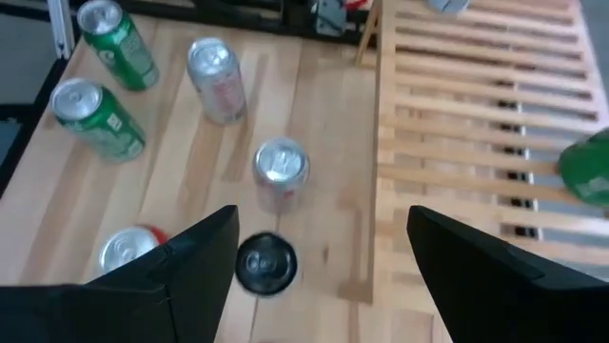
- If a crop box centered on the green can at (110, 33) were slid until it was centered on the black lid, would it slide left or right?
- right
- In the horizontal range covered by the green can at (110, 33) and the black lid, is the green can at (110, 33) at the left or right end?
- left
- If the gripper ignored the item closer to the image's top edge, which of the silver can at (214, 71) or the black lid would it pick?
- the black lid
